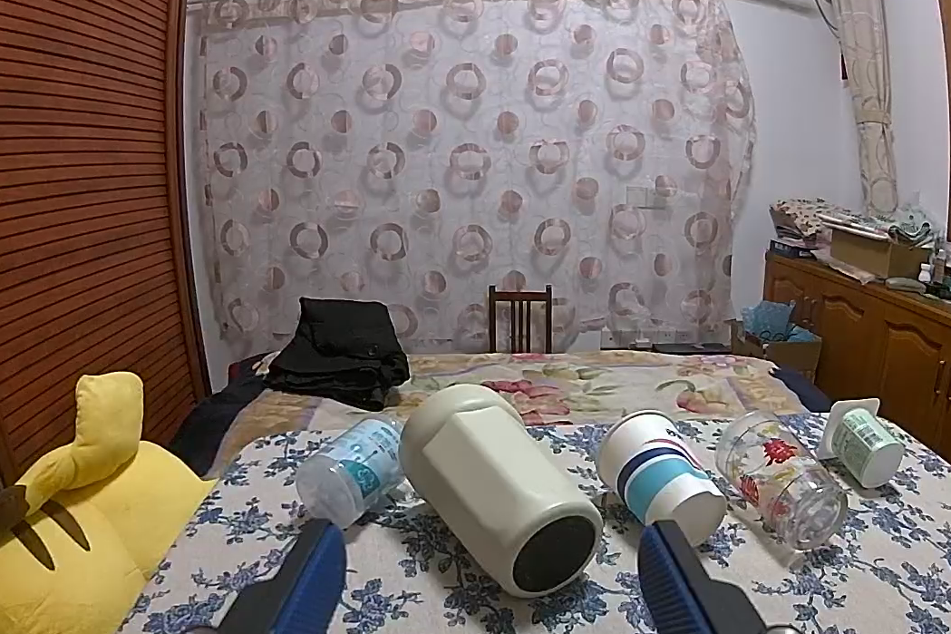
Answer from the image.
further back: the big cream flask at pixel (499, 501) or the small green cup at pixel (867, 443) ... small green cup
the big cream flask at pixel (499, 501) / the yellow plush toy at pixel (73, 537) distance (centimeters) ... 51
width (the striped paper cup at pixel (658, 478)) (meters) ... 0.06
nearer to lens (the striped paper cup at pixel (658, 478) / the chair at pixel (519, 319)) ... striped paper cup
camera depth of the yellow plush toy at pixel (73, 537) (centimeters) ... 47
